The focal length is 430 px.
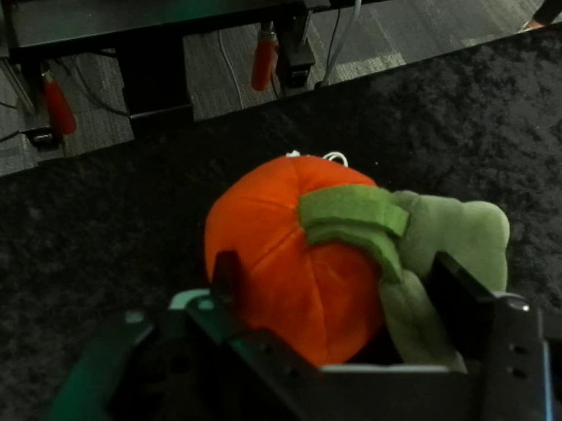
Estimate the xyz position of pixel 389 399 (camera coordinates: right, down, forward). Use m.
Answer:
(0.022, 0.038, 0.088)

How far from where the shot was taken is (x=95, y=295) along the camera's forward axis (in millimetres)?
189

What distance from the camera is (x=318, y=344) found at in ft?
0.513

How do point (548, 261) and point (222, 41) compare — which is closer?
point (548, 261)

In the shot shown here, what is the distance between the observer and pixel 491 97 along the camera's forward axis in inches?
10.71

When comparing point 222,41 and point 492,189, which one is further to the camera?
point 222,41

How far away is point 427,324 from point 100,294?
0.450ft

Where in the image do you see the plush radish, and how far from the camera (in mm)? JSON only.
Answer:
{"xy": [279, 245], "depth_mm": 157}

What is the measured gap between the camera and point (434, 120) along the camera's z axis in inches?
10.15

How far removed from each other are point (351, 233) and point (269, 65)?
0.358 metres

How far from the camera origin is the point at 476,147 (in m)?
0.254

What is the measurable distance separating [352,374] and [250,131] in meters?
0.166

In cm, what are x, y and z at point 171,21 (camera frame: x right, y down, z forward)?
(-8.1, -14.0, 31.4)

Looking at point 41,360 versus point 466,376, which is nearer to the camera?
point 466,376

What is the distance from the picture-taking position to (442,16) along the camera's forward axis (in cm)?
177.6

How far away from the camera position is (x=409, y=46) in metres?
1.675

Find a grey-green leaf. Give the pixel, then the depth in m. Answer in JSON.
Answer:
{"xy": [469, 234], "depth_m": 0.166}

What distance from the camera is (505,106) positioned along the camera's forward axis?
0.889ft

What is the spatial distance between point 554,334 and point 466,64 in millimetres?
210
